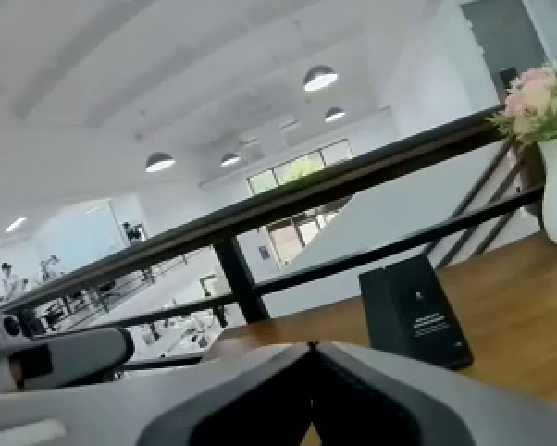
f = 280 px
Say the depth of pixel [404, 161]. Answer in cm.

Approx. 60.5 cm.

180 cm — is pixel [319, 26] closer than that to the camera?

No.

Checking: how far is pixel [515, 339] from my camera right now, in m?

Approx. 0.294 m.

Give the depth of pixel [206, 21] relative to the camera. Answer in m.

Approx. 3.477 m.

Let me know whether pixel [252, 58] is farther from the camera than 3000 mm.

Yes.

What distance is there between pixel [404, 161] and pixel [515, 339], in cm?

Approx. 44.0 cm.

